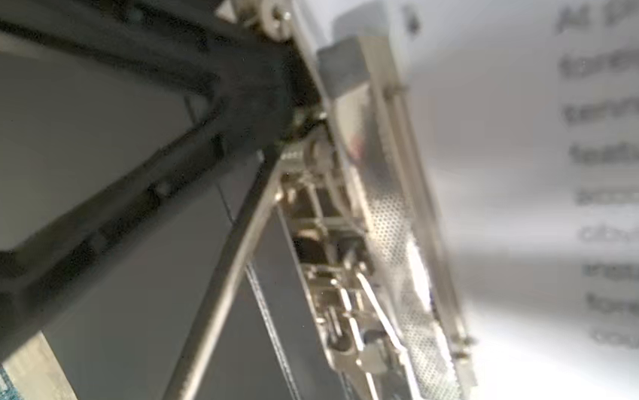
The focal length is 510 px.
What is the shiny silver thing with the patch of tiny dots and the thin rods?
It looks like a metal clip or binder mechanism with levers and wire-like parts.
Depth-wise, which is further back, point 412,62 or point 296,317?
point 296,317
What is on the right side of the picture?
A white page with printed text
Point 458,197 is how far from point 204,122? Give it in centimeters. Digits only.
4.6
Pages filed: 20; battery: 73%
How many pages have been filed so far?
20 pages
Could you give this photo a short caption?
A blurry close-up of a shiny metal mechanism between a black frame and a white printed page.
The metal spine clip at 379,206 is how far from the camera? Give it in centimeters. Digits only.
10.8
